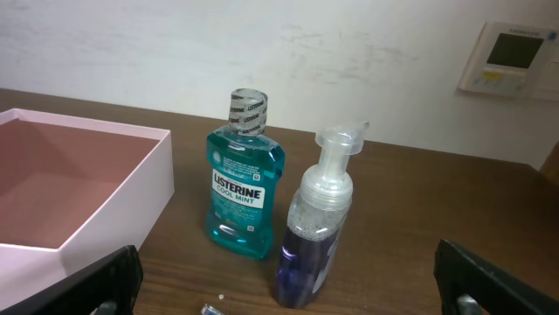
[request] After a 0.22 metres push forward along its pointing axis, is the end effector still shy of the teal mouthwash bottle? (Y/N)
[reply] N
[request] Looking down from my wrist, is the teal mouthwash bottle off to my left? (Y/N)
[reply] Y
